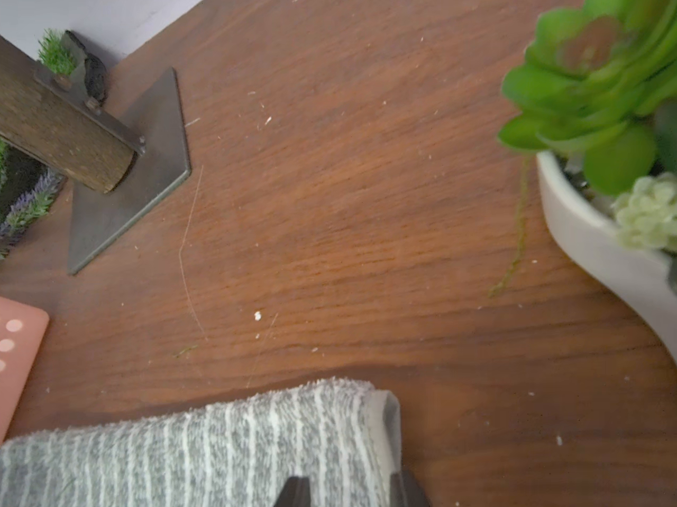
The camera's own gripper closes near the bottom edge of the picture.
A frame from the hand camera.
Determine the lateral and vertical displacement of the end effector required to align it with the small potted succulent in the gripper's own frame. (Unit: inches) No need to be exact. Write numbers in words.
right: three inches, up: four inches
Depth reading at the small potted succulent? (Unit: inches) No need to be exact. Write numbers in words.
three inches
